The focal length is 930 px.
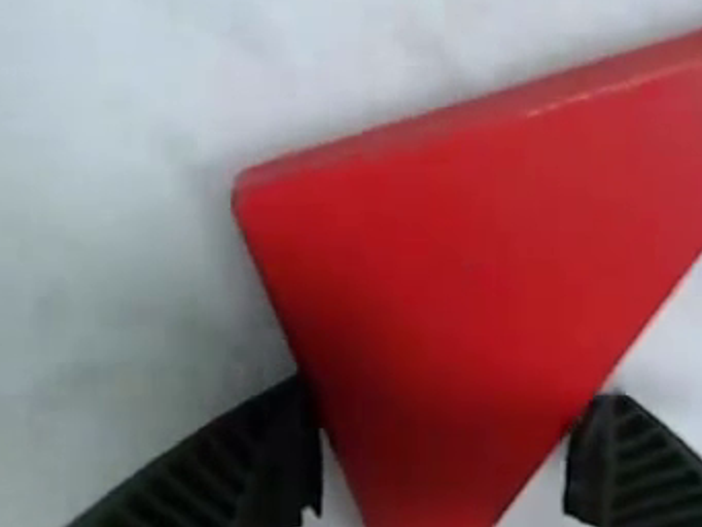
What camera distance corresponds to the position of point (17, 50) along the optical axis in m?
0.109

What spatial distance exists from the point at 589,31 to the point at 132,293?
0.066m

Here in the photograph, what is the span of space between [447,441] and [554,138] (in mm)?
44

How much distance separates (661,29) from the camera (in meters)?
0.102

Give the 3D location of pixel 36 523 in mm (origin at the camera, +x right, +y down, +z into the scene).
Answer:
(-48, 39, 143)

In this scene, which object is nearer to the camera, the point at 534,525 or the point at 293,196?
the point at 293,196

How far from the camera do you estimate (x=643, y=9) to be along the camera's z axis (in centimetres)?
10.2

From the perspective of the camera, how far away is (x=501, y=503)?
129 millimetres

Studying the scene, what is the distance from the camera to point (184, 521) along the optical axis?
0.323 feet

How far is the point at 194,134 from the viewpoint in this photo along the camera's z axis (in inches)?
4.41

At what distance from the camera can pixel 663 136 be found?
0.340ft

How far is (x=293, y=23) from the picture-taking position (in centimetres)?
10.5

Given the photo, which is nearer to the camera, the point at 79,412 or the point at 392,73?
the point at 392,73

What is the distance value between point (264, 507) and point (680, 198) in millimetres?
61

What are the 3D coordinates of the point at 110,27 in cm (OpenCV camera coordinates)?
(-2.7, -2.7, 10.7)

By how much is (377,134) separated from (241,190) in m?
0.017

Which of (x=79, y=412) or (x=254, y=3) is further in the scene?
(x=79, y=412)

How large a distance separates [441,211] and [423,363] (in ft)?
0.072

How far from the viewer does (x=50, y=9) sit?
0.106 metres

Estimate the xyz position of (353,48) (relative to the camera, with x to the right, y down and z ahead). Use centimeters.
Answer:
(0.0, -2.5, 10.6)
